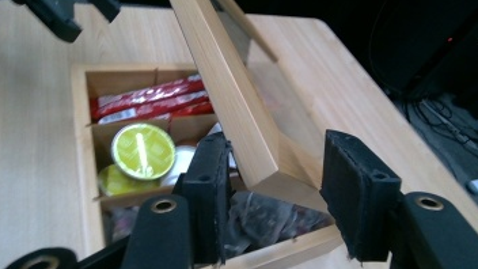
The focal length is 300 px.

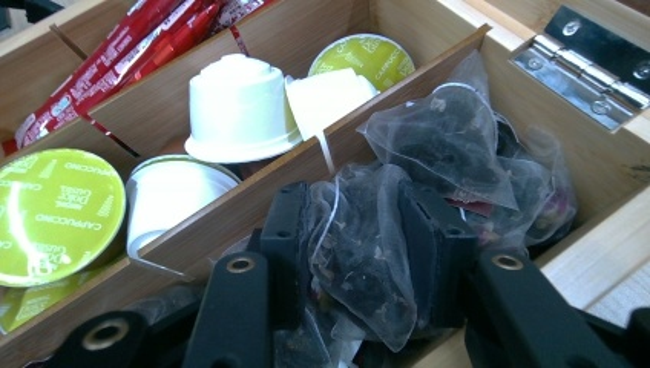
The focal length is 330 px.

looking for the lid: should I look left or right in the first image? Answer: Left.
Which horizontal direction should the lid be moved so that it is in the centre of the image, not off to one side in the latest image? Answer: Right.
